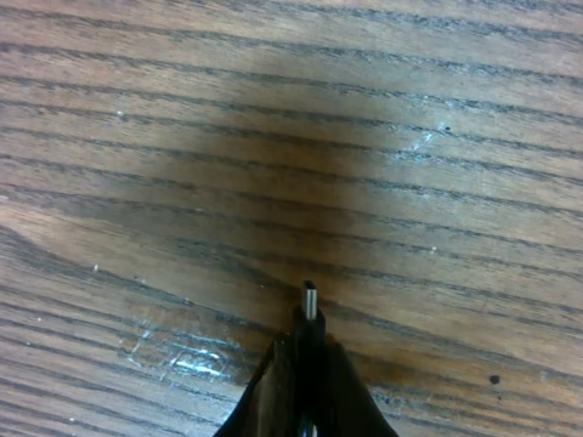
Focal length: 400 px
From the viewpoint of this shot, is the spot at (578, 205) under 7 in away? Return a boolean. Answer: True
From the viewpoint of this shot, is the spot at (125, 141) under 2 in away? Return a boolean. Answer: False
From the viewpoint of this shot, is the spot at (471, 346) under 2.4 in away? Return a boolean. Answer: False
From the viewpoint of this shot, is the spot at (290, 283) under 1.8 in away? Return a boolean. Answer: False
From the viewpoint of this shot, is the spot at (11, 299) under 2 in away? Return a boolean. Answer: False
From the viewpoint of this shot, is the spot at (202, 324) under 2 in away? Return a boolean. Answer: False
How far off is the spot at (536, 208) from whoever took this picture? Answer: 3.6 in.
